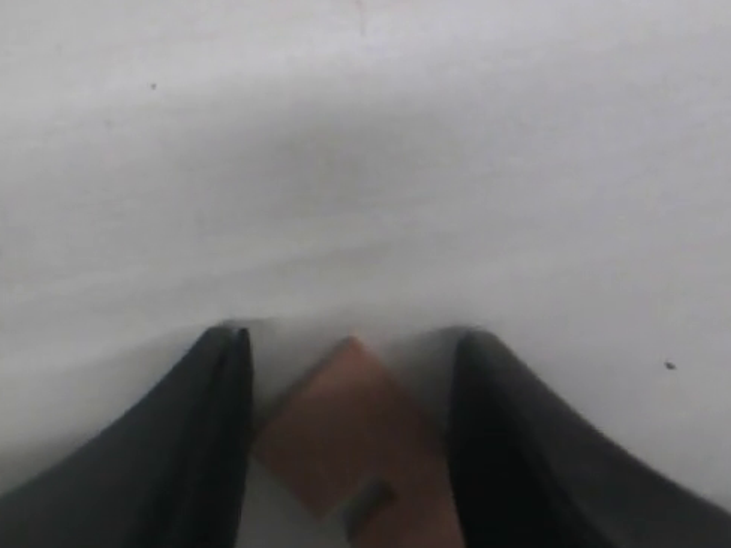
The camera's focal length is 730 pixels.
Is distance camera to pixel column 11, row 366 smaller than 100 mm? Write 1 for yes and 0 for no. 0
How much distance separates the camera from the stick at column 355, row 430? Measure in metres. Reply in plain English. The stick at column 355, row 430 appears at a camera distance of 0.124 m.
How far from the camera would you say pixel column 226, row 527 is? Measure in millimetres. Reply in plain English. The estimated depth of pixel column 226, row 527 from the camera is 104 mm.
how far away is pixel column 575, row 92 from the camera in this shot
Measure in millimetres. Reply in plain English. Pixel column 575, row 92 has a depth from the camera of 120 mm.
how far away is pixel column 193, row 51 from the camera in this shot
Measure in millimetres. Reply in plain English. The depth of pixel column 193, row 51 is 118 mm.
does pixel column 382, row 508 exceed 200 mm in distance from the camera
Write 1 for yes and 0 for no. 0
